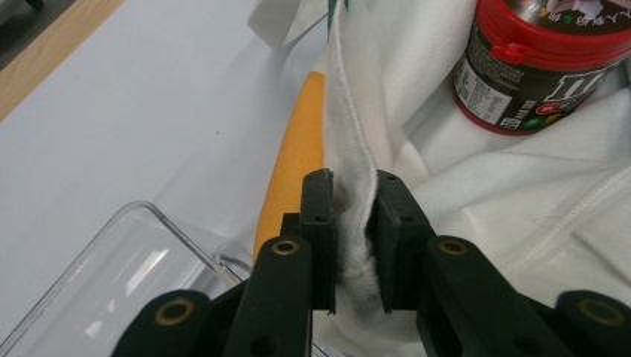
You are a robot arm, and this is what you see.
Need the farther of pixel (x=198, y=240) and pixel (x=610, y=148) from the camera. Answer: Pixel (x=198, y=240) is further away.
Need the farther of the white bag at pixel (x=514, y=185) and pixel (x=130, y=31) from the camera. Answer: Pixel (x=130, y=31) is further away.
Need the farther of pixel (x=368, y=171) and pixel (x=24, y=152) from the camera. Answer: Pixel (x=24, y=152) is further away.
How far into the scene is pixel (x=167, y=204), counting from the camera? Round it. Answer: Estimated at 21 cm.
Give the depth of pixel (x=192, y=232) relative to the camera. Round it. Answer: Approximately 20 cm.
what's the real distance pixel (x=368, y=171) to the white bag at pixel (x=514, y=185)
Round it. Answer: My estimate is 7 cm.
